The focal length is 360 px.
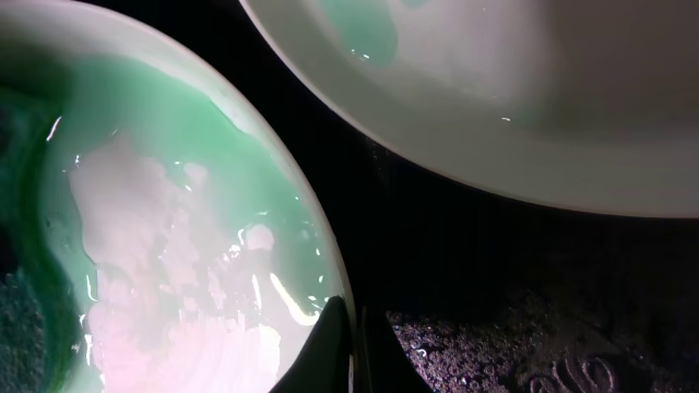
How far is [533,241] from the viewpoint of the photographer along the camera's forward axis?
3.46 inches

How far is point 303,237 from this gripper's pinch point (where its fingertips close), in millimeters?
26

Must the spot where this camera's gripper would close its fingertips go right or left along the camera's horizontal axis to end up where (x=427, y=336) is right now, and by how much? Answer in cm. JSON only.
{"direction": "right", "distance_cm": 2.2}

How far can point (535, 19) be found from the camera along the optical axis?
0.259 ft

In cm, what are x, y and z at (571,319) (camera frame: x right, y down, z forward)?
(5.5, 3.1, 8.6)

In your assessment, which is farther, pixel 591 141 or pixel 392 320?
pixel 392 320

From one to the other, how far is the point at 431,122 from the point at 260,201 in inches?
2.10

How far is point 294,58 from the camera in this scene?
0.083 meters

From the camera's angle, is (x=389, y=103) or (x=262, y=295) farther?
(x=262, y=295)

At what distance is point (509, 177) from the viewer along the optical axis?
74 mm

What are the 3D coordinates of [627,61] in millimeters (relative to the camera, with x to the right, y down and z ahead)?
(59, -28, 74)

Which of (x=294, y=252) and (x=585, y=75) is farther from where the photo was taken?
(x=294, y=252)

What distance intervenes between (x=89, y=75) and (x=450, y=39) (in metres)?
0.112

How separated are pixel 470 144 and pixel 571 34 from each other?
0.105 ft

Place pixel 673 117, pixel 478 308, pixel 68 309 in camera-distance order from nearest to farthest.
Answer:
pixel 673 117, pixel 478 308, pixel 68 309

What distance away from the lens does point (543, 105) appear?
78 millimetres

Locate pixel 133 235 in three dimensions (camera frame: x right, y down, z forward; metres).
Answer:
(-0.072, 0.014, 0.118)

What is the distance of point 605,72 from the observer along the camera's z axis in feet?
0.246

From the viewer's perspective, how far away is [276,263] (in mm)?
103

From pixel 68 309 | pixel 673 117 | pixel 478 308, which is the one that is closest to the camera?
pixel 673 117

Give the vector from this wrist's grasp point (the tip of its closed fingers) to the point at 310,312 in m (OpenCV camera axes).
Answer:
(-0.010, -0.001, 0.008)

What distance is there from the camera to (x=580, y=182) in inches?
2.82

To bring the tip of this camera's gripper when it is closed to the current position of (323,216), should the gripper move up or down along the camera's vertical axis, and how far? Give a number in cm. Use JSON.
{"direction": "up", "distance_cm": 2.9}

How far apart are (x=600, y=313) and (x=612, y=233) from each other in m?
0.020

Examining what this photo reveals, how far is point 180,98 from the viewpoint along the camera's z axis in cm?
10.6

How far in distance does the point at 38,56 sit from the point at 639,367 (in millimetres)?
195

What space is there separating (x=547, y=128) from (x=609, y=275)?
1.55 inches
